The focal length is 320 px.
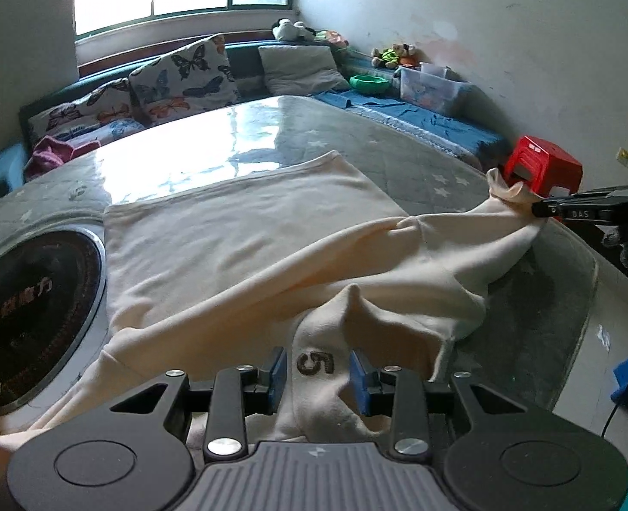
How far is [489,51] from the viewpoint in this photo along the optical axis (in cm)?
149.3

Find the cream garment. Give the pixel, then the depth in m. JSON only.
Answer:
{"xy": [248, 250], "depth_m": 0.261}

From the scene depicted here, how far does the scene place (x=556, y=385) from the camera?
17.5cm

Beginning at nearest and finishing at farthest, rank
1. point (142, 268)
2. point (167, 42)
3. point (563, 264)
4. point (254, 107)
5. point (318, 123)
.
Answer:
1. point (142, 268)
2. point (563, 264)
3. point (318, 123)
4. point (254, 107)
5. point (167, 42)

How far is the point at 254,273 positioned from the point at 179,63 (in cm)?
181.5

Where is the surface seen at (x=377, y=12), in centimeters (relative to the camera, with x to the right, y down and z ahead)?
(48.0, -192.3, 193.6)

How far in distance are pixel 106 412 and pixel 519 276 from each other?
32.2cm

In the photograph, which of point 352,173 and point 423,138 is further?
point 423,138

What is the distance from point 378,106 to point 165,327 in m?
1.874

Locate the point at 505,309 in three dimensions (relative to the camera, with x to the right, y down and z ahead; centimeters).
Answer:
(16.0, 4.3, 23.0)

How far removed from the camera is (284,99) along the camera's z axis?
654 millimetres

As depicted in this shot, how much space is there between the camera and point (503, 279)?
0.257 m

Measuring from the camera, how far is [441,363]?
0.172m

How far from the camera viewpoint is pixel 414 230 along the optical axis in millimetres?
257

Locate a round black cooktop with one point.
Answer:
(33,323)

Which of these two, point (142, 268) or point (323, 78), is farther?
point (323, 78)

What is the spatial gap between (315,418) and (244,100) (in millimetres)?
2035

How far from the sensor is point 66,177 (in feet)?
1.272

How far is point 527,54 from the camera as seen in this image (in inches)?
51.42
